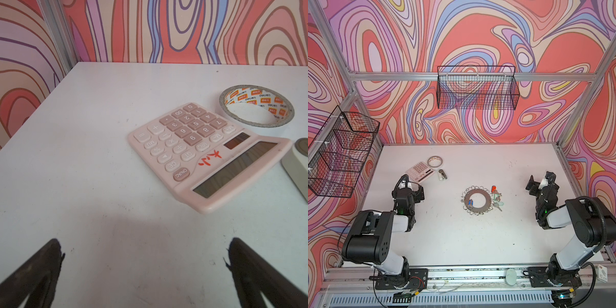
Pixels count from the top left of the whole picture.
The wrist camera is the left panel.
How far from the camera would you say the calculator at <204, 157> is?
Roughly 18.7 cm from the viewpoint.
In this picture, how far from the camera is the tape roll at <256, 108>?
The camera is 26.6 cm from the tape roll at <256, 108>.
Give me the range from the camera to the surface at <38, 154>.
Maybe 23.2 cm.
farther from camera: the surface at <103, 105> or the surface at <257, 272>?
The surface at <103, 105> is further.
